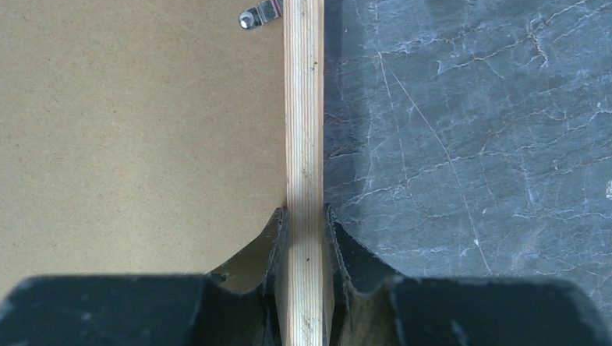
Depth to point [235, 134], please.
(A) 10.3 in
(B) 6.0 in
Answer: B
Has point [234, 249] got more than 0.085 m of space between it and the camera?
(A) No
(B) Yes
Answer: B
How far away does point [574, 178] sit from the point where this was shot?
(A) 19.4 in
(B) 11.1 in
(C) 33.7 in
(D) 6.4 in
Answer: D
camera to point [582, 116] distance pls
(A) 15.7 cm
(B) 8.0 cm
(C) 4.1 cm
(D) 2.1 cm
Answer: A
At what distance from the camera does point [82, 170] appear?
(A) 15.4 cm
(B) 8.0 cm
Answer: A
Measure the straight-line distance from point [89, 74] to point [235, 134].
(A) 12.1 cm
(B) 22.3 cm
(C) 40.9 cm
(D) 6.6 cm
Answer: D
